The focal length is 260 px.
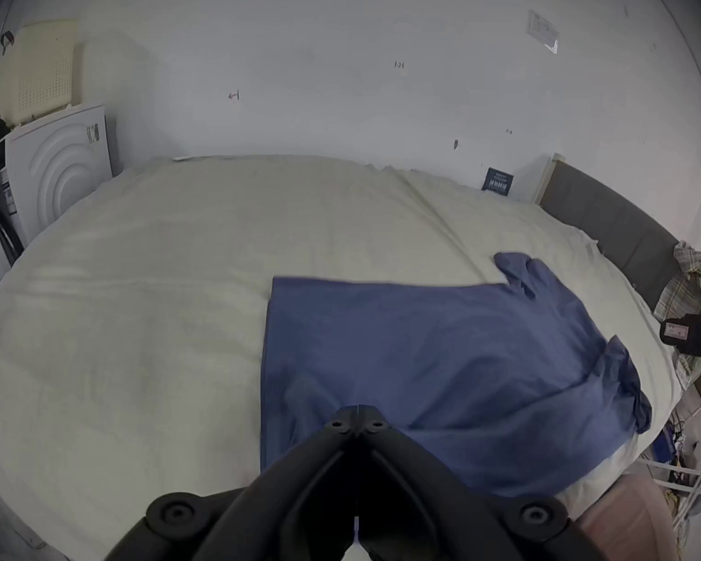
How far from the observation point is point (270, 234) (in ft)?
1.47

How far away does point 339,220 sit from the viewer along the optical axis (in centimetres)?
52.7

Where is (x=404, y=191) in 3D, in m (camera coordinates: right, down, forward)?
(0.167, -0.277, 0.763)

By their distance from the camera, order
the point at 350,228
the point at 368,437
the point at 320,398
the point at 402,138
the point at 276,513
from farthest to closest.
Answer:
the point at 402,138
the point at 350,228
the point at 320,398
the point at 368,437
the point at 276,513

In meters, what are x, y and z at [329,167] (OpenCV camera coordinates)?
(-0.074, -0.397, 0.851)

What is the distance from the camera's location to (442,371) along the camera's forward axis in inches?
10.87

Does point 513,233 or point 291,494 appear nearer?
point 291,494

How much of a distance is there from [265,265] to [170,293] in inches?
5.80

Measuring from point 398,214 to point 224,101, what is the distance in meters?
0.89

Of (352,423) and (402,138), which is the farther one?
(402,138)

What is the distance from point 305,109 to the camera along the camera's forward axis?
0.90 m

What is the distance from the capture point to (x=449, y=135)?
101.1 centimetres

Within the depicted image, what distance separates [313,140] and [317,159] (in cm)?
14.5

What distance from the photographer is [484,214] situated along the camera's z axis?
0.76 m

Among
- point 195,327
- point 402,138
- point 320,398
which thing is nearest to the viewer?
point 320,398

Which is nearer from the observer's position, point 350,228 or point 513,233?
point 350,228

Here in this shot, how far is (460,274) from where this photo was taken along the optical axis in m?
0.45

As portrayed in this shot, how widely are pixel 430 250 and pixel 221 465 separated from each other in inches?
18.96

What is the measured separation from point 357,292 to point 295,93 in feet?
3.08

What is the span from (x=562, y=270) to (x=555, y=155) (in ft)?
3.13

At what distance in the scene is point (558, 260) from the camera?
2.017 ft

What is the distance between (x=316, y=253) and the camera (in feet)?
1.39

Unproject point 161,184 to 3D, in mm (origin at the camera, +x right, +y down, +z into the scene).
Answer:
(-552, -290, 595)
